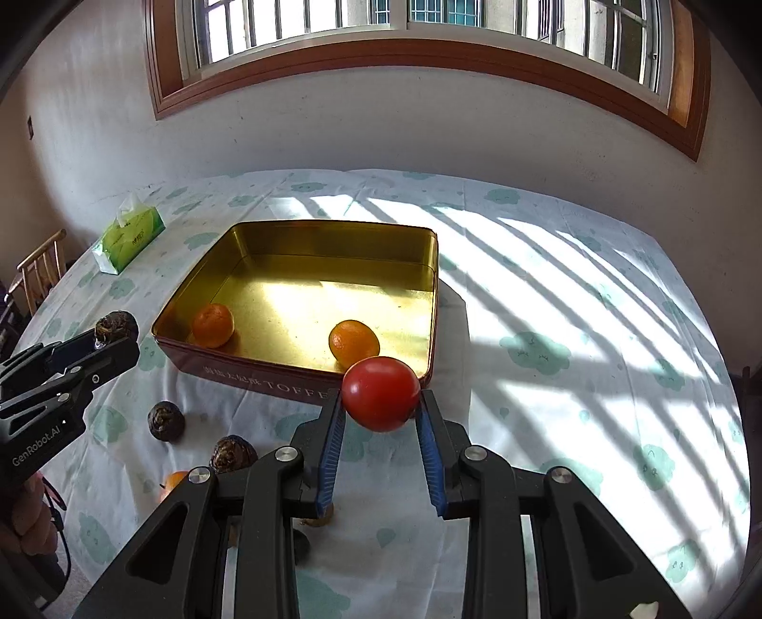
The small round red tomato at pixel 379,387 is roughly 3 centimetres across.
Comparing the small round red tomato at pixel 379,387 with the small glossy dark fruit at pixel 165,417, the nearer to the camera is the small round red tomato.
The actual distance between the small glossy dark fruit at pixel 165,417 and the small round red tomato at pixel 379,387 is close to 19 centimetres.
